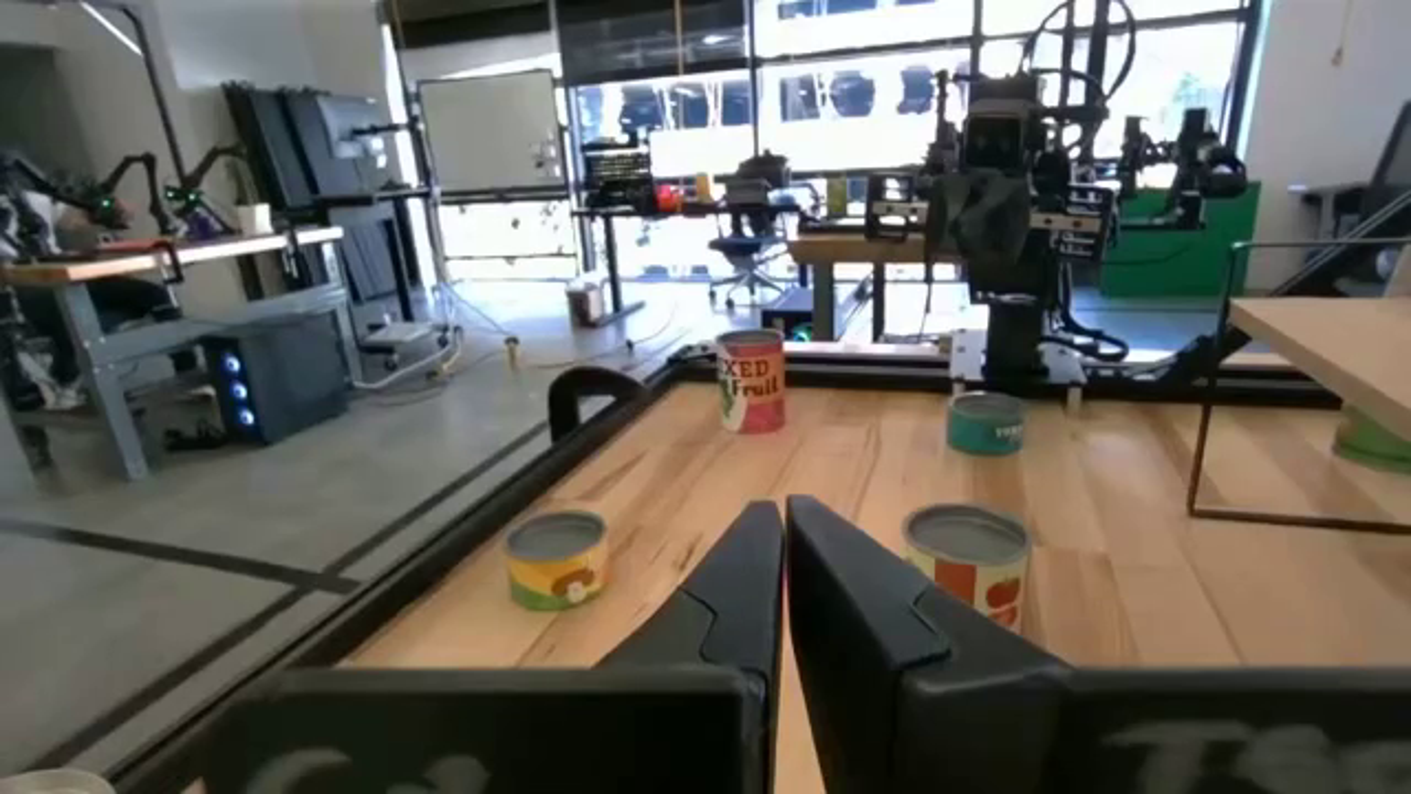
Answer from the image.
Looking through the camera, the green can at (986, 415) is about 595 mm away.
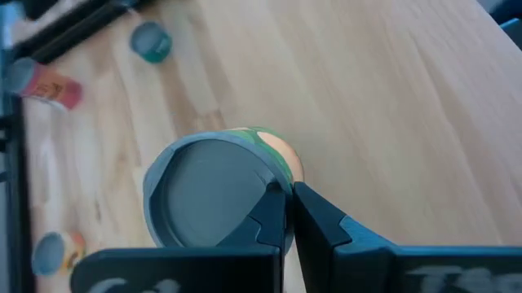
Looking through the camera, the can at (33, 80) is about 440 mm away.
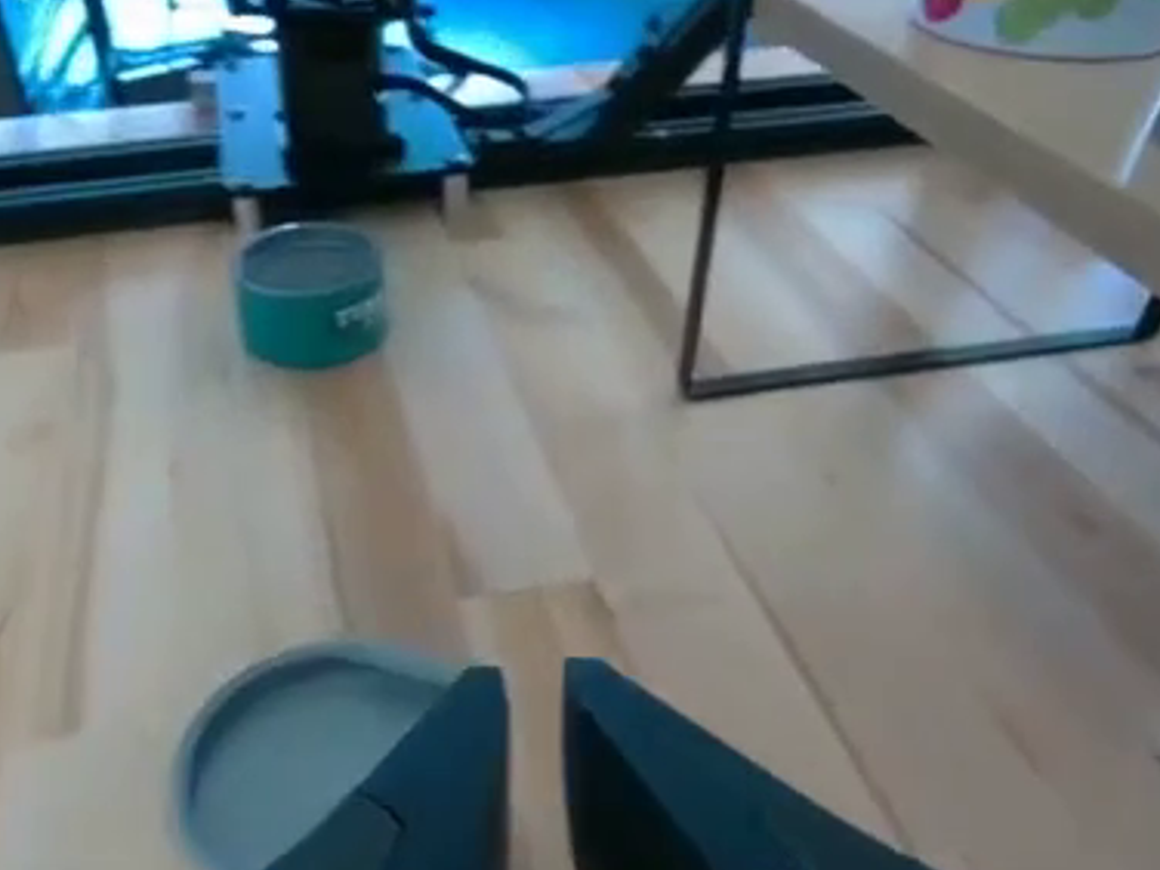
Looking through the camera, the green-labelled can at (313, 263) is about 412 mm away.
